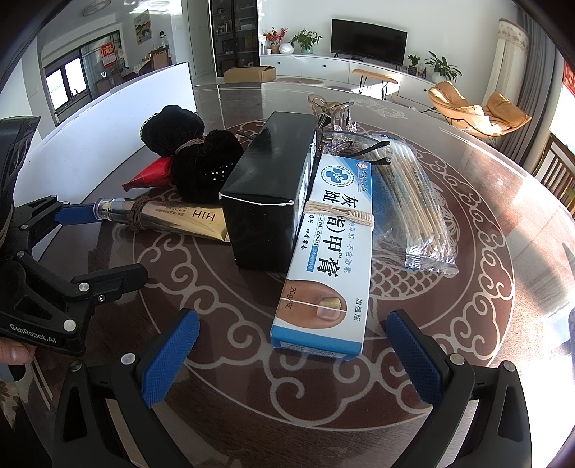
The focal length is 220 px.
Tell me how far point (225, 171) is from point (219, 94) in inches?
15.18

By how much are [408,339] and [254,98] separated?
0.42 m

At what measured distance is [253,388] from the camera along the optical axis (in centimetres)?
9.0

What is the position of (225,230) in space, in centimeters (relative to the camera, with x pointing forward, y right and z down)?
(14.2, -4.3, -1.0)

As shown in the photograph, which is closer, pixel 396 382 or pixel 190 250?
pixel 396 382

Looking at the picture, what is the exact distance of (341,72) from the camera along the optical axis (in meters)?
2.04

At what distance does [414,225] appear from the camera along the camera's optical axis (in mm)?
139

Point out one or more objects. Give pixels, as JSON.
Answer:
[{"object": "pale elastic band", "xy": [340, 212]}]

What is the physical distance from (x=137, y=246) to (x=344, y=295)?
0.15 meters

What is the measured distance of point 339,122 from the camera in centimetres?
18.5

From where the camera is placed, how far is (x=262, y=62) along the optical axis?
7.490ft

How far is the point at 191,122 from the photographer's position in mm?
158

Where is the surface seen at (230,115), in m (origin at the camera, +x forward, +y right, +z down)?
(0.288, -0.092, -0.198)

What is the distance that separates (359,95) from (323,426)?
0.52 meters

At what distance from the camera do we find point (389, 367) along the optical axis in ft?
0.31

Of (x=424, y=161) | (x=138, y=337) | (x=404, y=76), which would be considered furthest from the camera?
(x=404, y=76)

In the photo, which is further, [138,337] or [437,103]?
[437,103]

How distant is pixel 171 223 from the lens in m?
0.14
